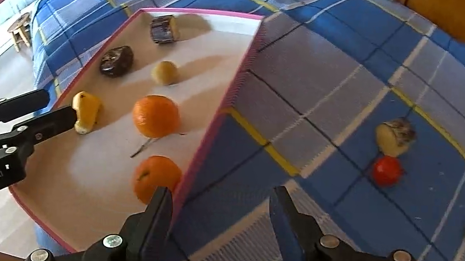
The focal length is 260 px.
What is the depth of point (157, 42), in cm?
30.9
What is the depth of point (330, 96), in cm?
23.9
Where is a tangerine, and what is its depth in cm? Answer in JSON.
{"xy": [155, 172], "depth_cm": 17.5}
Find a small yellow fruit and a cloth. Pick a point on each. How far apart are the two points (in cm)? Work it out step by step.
Small yellow fruit: pixel (166, 74), depth ≈ 25.8 cm
Cloth: pixel (347, 61), depth ≈ 26.1 cm
Gap in the image plane ≈ 20.1 cm
Depth gap = 26.1 - 25.8 = 0.3 cm
Straight-line distance = √(gap in the image plane² + depth gap²) = √(20.1² + 0.3²) = 20.1 cm
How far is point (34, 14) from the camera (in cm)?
57.2
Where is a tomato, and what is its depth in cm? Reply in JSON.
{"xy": [386, 172], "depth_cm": 17.2}
